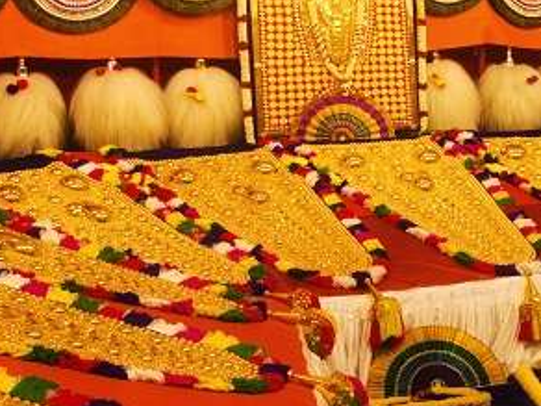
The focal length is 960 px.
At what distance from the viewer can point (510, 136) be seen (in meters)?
4.61

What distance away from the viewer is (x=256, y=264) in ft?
11.1

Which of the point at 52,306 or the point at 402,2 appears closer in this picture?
the point at 52,306

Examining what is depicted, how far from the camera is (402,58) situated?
4701 mm

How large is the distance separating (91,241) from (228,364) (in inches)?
46.1

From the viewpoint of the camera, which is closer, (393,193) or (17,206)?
(17,206)

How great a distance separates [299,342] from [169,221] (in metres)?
1.04

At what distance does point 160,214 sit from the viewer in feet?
11.9

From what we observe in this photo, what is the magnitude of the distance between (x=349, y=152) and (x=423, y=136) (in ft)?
1.47

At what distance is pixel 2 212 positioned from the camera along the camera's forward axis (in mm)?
3241

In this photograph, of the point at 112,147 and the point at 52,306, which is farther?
the point at 112,147

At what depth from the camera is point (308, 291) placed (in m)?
3.38

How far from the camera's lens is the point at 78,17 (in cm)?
434

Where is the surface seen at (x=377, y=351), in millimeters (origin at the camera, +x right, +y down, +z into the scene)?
(385, 534, 3459)

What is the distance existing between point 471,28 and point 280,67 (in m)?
1.16

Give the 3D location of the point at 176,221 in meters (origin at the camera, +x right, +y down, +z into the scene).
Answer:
(-0.34, 0.07, 3.56)

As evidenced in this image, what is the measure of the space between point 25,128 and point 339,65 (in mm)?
1460

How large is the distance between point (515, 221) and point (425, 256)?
0.52 metres

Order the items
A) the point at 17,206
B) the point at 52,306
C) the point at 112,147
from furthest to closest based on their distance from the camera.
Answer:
the point at 112,147, the point at 17,206, the point at 52,306

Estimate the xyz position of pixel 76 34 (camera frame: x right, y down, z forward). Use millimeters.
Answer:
(-848, -745, 4358)

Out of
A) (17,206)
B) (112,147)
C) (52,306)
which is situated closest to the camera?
(52,306)

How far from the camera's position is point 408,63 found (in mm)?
4707

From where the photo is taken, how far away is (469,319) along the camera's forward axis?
11.8 feet
